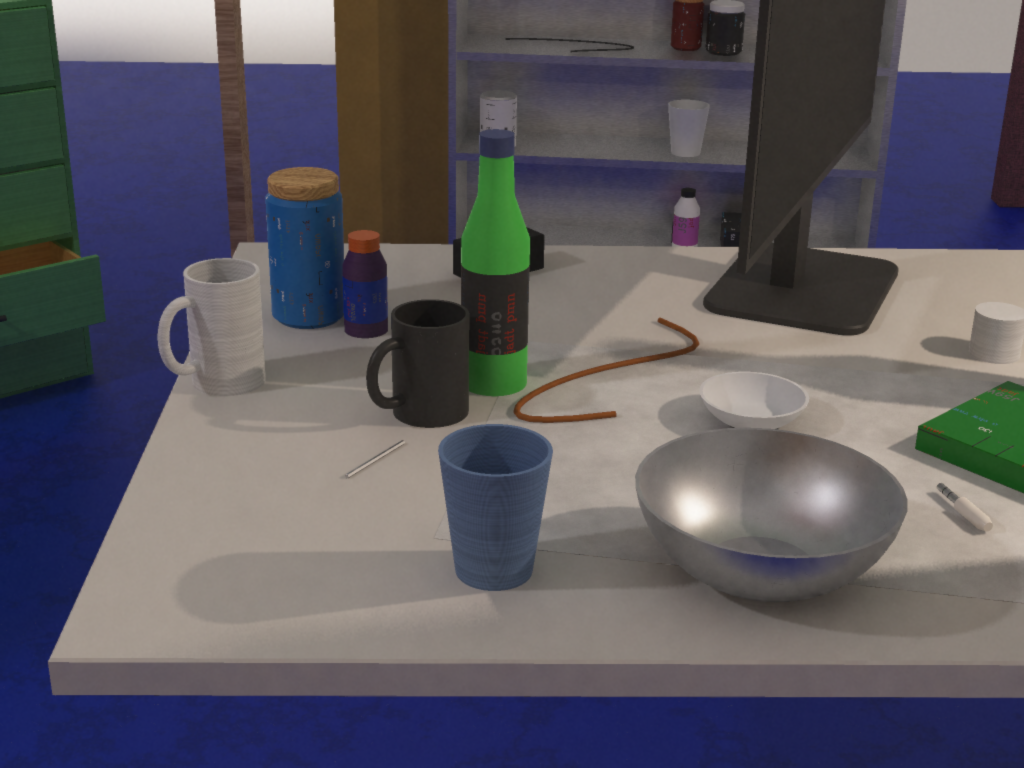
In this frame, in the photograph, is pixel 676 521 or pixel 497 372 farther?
pixel 497 372

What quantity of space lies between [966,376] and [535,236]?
48.0 cm

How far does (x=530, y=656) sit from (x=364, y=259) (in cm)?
55.6

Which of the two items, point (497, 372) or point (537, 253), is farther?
point (537, 253)

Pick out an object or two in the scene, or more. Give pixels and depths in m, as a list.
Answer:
- monitor (792, 159): 1.371 m
- cylinder (997, 333): 1.385 m

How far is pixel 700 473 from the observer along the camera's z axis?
1.103 metres

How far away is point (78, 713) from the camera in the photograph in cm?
197.4

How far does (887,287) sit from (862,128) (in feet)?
0.824

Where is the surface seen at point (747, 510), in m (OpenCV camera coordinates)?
(0.177, 0.095, 1.103)

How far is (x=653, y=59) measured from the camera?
2.844 meters

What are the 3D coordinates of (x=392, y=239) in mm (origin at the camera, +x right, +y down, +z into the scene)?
(-268, -325, 3302)

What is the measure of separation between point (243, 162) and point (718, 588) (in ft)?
6.147

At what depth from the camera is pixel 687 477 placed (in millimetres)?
1097

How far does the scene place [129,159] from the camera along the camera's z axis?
436.5cm

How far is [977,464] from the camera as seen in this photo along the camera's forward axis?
1187 mm

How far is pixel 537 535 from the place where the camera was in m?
1.024

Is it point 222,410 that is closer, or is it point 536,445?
point 536,445

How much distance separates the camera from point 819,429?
126.1 centimetres
